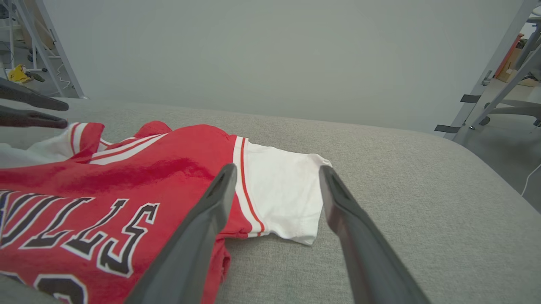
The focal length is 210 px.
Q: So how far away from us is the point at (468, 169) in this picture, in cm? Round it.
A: Roughly 31 cm
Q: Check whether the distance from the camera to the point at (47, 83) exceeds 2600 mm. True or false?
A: False
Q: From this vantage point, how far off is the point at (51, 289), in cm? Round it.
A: Roughly 13 cm
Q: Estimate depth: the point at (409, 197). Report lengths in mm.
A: Roughly 239 mm
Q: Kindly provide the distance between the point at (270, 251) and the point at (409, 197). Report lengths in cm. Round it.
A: Roughly 18 cm
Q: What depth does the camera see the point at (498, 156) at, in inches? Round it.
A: Roughly 46 in
